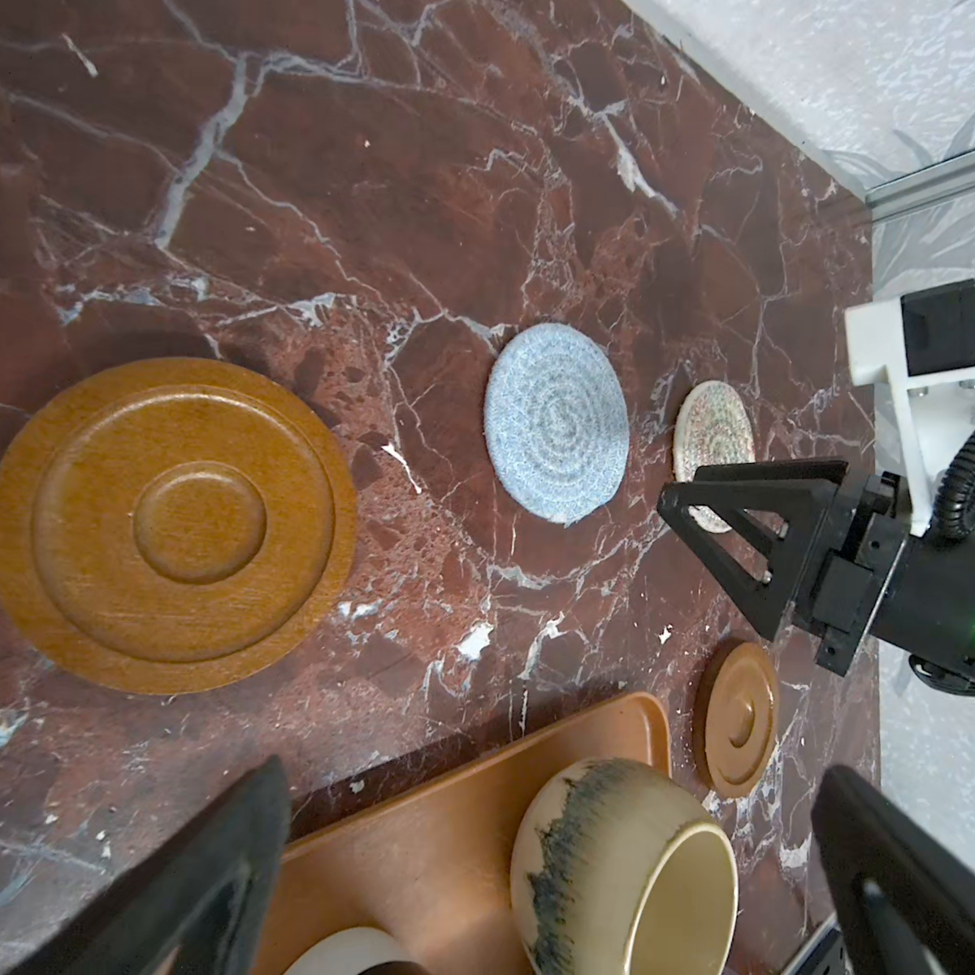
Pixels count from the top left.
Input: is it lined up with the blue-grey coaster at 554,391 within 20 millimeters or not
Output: yes
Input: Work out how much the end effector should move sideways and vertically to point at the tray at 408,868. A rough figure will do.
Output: left by 63 millimeters, then down by 171 millimeters
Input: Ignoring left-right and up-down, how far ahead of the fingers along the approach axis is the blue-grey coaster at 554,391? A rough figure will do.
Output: ~236 millimeters
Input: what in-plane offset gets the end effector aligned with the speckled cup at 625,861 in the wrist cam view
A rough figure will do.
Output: right by 34 millimeters, then down by 148 millimeters
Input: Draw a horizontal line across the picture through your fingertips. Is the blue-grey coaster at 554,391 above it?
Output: yes
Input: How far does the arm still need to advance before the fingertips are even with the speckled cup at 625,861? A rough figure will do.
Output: ~78 millimeters
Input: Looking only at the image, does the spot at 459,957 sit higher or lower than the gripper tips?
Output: lower
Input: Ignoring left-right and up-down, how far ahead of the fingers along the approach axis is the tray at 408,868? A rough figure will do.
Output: ~90 millimeters
